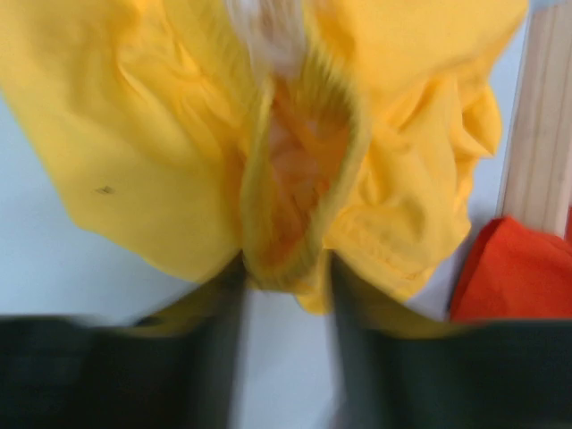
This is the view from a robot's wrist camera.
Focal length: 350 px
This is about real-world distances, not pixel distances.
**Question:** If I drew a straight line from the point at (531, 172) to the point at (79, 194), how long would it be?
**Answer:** roughly 35.5 centimeters

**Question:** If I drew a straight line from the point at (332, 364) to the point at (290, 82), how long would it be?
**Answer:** roughly 18.7 centimeters

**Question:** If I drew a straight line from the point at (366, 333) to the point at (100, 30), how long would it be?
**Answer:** roughly 14.1 centimeters

